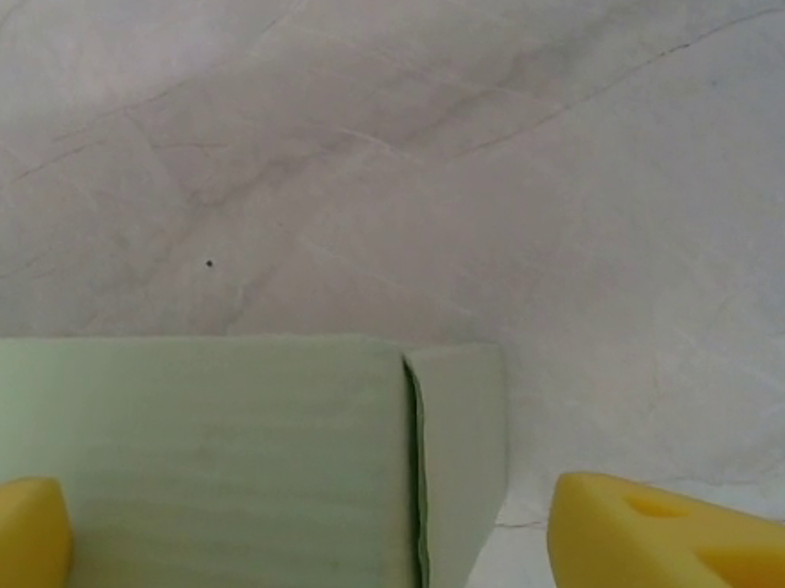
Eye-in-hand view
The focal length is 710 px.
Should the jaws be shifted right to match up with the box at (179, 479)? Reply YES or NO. NO.
